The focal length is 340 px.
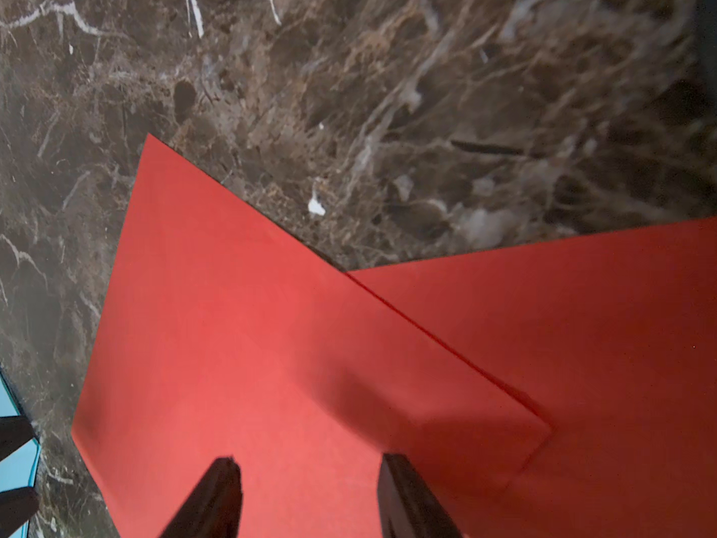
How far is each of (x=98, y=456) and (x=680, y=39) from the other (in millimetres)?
282

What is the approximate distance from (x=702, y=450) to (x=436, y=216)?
0.069 m

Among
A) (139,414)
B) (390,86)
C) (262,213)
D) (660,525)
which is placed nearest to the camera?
(660,525)

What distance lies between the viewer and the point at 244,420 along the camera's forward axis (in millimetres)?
127

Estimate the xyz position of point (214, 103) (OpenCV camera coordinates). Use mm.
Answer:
(-61, -64, 135)

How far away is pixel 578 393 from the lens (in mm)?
84

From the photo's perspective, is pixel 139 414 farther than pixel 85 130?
No

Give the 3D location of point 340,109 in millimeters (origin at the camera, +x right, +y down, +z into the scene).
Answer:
(-7, -48, 111)

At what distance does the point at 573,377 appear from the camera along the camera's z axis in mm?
84

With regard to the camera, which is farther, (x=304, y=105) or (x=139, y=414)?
(x=139, y=414)

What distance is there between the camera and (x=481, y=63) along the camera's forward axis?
0.310ft

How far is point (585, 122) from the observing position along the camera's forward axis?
8.6cm

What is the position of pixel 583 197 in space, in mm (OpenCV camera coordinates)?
(50, -15, 86)

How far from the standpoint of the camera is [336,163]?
0.366ft

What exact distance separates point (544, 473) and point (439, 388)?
0.091 feet

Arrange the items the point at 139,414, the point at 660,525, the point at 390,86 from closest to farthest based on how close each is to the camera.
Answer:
the point at 660,525 < the point at 390,86 < the point at 139,414

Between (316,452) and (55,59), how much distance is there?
274 mm

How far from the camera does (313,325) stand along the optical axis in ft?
0.374

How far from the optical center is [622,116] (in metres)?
0.083

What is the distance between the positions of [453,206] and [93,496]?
0.834 ft

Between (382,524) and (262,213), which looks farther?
(262,213)

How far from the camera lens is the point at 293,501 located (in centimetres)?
11.7

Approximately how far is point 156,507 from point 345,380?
0.132 m
